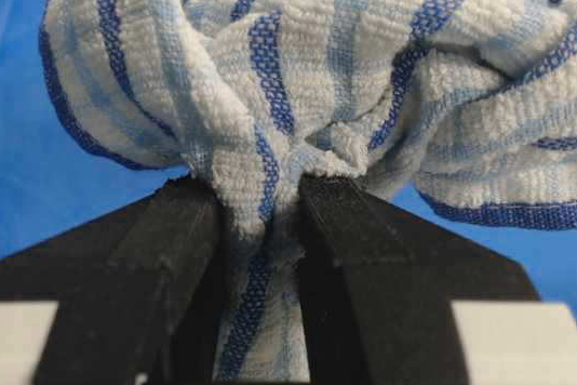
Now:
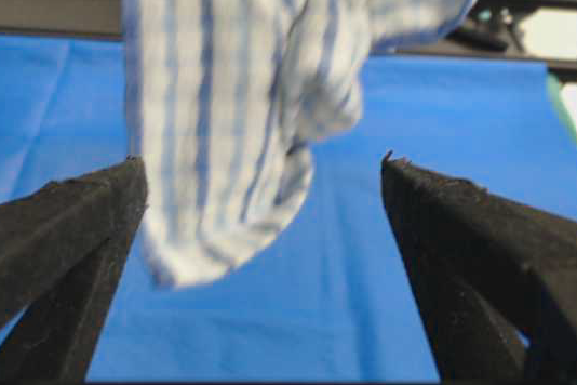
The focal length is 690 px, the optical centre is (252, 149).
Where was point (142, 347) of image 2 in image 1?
hidden
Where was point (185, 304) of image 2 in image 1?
hidden
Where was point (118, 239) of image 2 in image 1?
on the gripper
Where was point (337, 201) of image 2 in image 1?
hidden
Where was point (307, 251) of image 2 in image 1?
hidden
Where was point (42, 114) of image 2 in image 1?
[3, 24]
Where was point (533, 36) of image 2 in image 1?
out of view
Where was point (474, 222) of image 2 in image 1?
on the gripper
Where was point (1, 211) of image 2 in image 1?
on the gripper
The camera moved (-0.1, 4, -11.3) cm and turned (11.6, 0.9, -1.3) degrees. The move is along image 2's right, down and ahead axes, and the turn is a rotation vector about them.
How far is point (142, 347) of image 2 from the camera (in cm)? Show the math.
In image 1: hidden, so can't triangulate
Estimated depth ≈ 46.4 cm
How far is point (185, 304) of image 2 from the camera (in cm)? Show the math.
In image 1: hidden, so can't triangulate
Estimated depth ≈ 49.1 cm
